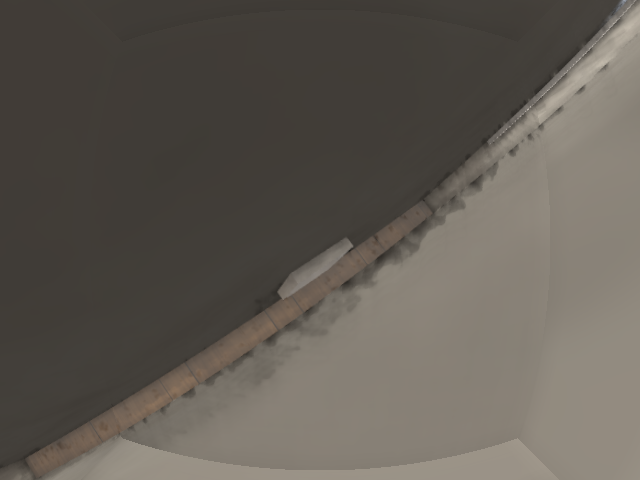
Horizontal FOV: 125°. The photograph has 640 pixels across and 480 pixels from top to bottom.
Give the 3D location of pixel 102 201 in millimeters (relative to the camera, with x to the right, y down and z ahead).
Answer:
(-89, -16, 96)

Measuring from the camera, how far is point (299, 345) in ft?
0.639

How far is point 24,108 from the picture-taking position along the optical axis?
4.3 cm

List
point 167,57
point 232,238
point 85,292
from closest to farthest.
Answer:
point 167,57 → point 85,292 → point 232,238

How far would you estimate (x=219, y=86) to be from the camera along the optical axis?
92 mm

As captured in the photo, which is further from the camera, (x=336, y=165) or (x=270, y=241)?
(x=270, y=241)

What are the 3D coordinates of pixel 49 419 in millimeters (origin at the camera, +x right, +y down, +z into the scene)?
(-524, 347, 315)

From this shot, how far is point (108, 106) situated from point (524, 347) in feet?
0.361

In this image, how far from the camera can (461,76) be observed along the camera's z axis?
0.230m

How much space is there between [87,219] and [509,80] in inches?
21.69

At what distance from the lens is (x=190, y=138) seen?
0.106m

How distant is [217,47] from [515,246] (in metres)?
0.104

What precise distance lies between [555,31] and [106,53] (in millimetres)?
530

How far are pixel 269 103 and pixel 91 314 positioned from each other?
0.189 m

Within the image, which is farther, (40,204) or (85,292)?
(85,292)

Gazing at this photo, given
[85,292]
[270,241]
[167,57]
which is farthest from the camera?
[270,241]

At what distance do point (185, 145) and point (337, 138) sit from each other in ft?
0.387

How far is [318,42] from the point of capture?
101mm

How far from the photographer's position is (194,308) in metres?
0.357

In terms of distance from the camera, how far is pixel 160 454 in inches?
3.72

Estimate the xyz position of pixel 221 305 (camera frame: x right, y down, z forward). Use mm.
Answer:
(-164, 109, 463)

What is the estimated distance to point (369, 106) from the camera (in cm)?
18.2

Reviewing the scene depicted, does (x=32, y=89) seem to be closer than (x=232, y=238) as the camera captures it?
Yes
